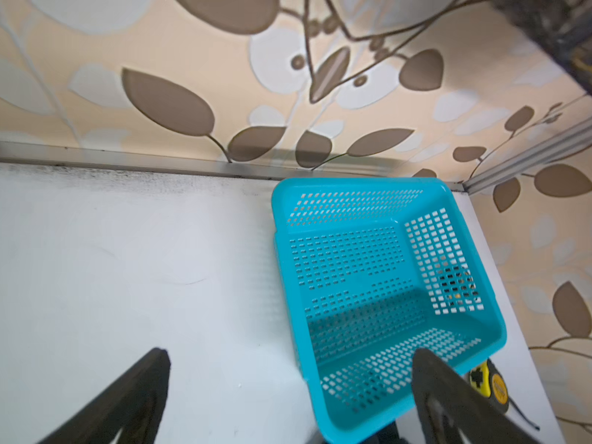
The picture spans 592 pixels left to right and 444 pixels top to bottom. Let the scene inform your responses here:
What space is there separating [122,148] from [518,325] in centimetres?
84.3

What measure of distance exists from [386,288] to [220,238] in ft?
0.97

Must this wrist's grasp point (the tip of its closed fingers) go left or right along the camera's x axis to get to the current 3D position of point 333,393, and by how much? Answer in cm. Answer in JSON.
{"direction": "right", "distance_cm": 4.5}

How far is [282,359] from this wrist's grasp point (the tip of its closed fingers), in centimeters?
26.0

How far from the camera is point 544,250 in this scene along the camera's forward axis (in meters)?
0.58

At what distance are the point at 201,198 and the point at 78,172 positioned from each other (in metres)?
0.14

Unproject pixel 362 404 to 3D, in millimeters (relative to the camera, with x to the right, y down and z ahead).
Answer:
(71, 183, 268)

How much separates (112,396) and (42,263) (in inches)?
10.90

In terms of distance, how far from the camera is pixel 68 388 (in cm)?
23.1

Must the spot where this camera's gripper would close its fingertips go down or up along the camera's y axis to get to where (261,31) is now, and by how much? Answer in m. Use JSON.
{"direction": "up", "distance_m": 0.219}

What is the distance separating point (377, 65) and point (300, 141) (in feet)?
0.47

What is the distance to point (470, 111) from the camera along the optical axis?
1.318 ft

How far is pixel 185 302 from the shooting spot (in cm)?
29.6

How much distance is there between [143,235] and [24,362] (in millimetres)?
144

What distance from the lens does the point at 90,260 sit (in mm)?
268

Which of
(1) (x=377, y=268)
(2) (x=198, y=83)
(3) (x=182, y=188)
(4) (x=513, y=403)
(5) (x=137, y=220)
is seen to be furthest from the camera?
(4) (x=513, y=403)

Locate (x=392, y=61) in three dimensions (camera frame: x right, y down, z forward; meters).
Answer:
(0.112, -0.175, 0.291)

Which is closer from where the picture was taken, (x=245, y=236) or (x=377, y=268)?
(x=245, y=236)

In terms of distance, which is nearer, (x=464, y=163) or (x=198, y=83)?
(x=198, y=83)

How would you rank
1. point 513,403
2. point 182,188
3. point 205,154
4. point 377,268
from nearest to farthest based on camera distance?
point 182,188 → point 205,154 → point 377,268 → point 513,403

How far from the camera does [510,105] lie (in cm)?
40.8

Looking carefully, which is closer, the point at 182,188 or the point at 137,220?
the point at 137,220

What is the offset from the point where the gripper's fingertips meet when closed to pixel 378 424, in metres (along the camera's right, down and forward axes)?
(0.084, 0.137, 0.154)

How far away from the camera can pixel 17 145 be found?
28.1cm

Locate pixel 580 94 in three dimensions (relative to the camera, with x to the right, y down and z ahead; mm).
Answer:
(468, -197, 415)

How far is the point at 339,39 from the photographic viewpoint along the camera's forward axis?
25.4 cm

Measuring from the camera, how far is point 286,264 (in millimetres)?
261
